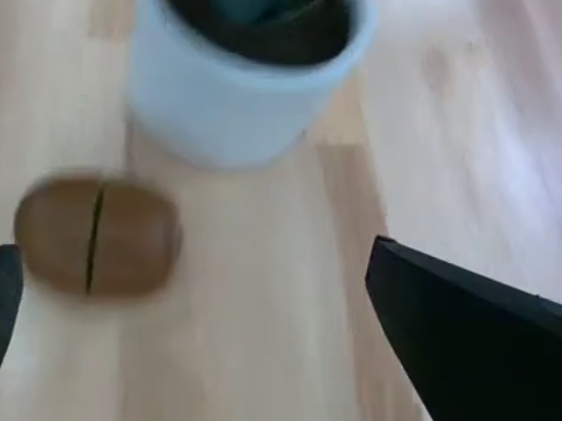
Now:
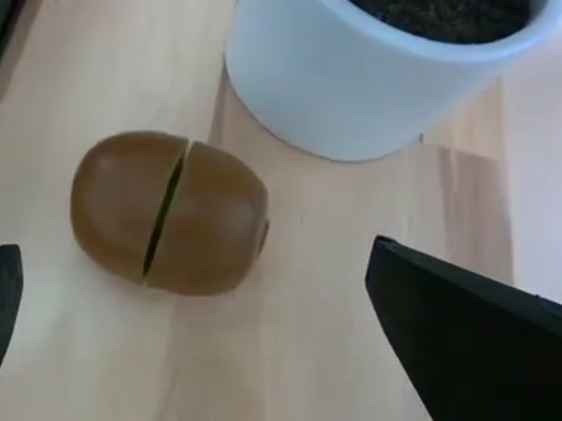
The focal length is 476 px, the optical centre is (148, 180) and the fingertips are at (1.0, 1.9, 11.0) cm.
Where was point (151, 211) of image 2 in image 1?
[84, 238]
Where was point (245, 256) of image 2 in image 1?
[166, 261]
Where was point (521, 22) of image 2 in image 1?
[344, 44]
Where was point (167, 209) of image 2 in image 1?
[96, 235]
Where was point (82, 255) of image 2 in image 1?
[33, 278]
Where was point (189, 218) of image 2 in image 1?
[118, 238]
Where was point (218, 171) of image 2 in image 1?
[133, 200]
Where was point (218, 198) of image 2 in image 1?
[140, 219]
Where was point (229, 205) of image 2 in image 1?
[148, 223]
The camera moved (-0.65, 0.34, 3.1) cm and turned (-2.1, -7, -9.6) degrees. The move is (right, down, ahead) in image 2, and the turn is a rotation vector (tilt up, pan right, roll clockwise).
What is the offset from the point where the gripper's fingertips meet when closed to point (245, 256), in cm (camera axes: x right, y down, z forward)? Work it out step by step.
In image 1: (166, 261)
Lens distortion: small
Corrected for the turn = (166, 261) rotated by (2.1, 7, 9.6) degrees = (212, 251)
Shift in x = 212 - 245 = -33 px
Pixels from centre = 212 - 148 = 64 px
Depth = (focal length · move right - pixels from centre · move ahead) / shift = (476 · (-0.65) - 64 · 3.1) / (-33) = (-309.4 - 198.4) / (-33) = -507.8 / (-33) = 15.4 cm
Right of the camera = (x - centre x) · depth / focal length = (245 - 148) · 15.4 / 476 = 3.1 cm
Down from the camera = (y - centre y) · depth / focal length = (256 - 180) · 15.4 / 476 = 2.5 cm
Offset = (right, down, depth) - fingertips = (3.1, 2.5, 15.4) - (1.0, 1.9, 11.0) = (2.1, 0.6, 4.4) cm
Between the fingers? no
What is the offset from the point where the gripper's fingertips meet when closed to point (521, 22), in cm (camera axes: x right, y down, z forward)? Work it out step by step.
In image 1: (344, 44)
Lens distortion: small
Corrected for the turn = (344, 44) rotated by (2.1, 7, 9.6) degrees = (442, 58)
Shift in x = 442 - 521 = -79 px
Pixels from centre = 442 - 148 = 294 px
Depth = (focal length · move right - pixels from centre · move ahead) / shift = (476 · (-0.65) - 294 · 3.1) / (-79) = (-309.4 - 911.4) / (-79) = -1220.8 / (-79) = 15.5 cm
Right of the camera ≈ 12.4 cm
Down from the camera ≈ -5.2 cm
Offset = (right, down, depth) - fingertips = (12.4, -5.2, 15.5) - (1.0, 1.9, 11.0) = (11.4, -7.1, 4.5) cm
Between the fingers? no
